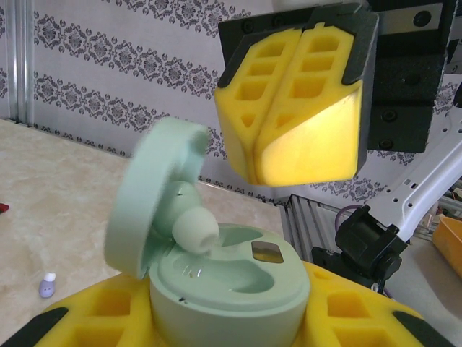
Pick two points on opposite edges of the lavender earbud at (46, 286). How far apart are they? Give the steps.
Real size ≈ 2.8 cm
Opposite edges: (46, 298), (47, 273)
Size in pixels = √((47 - 46)² + (298 - 273)²) = 25 px
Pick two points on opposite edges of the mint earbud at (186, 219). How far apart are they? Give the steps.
Real size ≈ 1.3 cm
Opposite edges: (174, 239), (201, 197)
Size in pixels = √((201 - 174)² + (239 - 197)²) = 50 px
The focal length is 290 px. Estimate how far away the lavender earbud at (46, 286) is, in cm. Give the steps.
Depth = focal length × real size / size in pixels = 290 × 2.8 / 25 = 32.5 cm
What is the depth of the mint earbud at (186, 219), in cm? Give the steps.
Depth = focal length × real size / size in pixels = 290 × 1.3 / 50 = 7.5 cm
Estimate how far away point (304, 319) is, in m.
0.062
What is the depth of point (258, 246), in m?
0.084
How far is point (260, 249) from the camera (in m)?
0.082
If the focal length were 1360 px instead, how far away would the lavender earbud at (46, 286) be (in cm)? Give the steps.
Depth = focal length × real size / size in pixels = 1360 × 2.8 / 25 = 152.3 cm
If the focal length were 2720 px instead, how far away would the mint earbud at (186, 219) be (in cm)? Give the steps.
Depth = focal length × real size / size in pixels = 2720 × 1.3 / 50 = 70.7 cm
